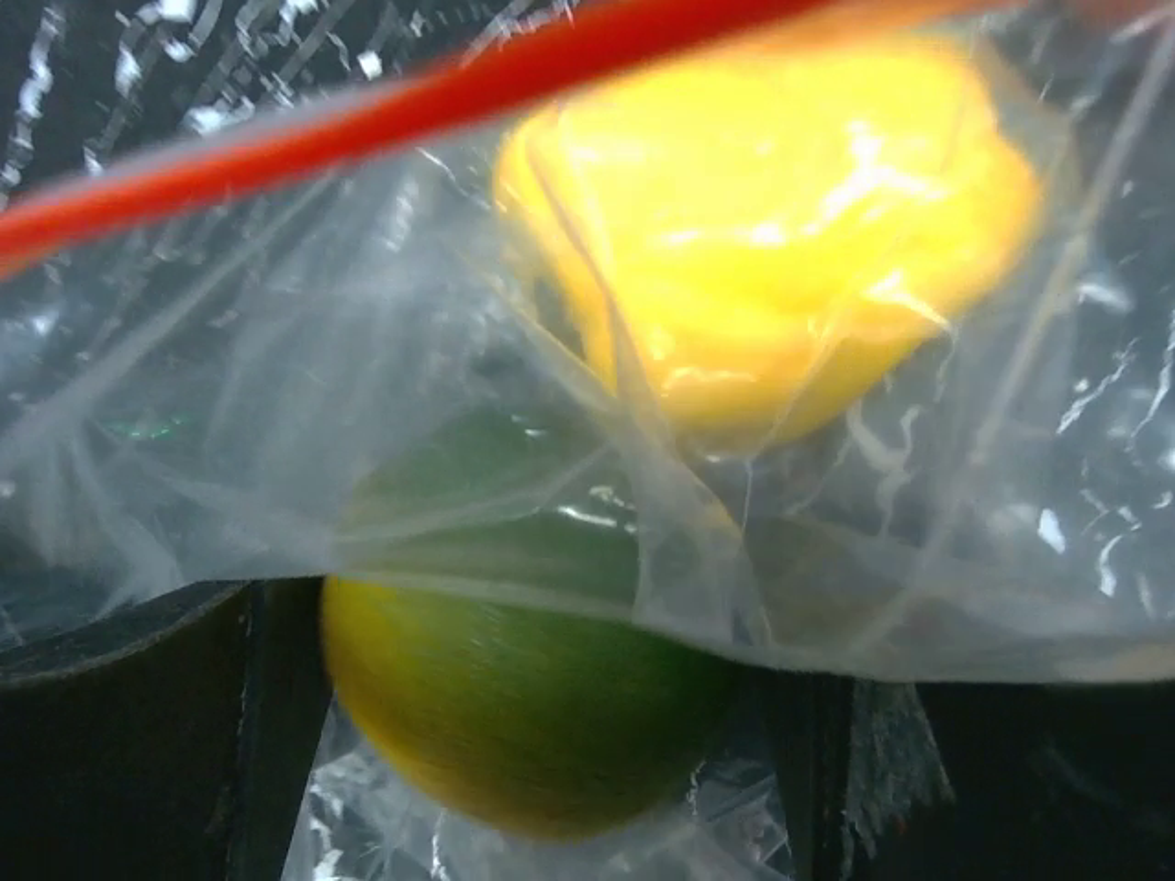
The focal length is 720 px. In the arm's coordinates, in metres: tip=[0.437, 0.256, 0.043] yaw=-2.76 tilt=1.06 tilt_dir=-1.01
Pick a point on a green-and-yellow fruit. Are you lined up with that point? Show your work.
Green-and-yellow fruit: pixel (524, 689)
Where the gripper would land if it went straight down: (584, 533)
Error right in the image ≈ 0.010 m, ignoring height (the point only appears left of the landing spot because of the viewpoint)
Error up in the image ≈ -0.026 m
Image right, in the arm's axes = (cos(yaw), sin(yaw)) = (cos(-2.76), sin(-2.76)) = (-0.928, -0.372)
Image up, in the arm's axes = (-sin(yaw), cos(yaw)) = (0.372, -0.928)
Move = error right × image right + error up × image up = 0.010 × (-0.928, -0.372) + (-0.026) × (0.372, -0.928) = (-0.019, 0.020) m
Goal = tip + move = (0.437, 0.256) + (-0.019, 0.020) = (0.418, 0.276) m
Length of the move = √((-0.019)² + 0.020²) = 0.028 m
Lined up (within 0.02 m)? 0.028 ≥ 0.02, so no
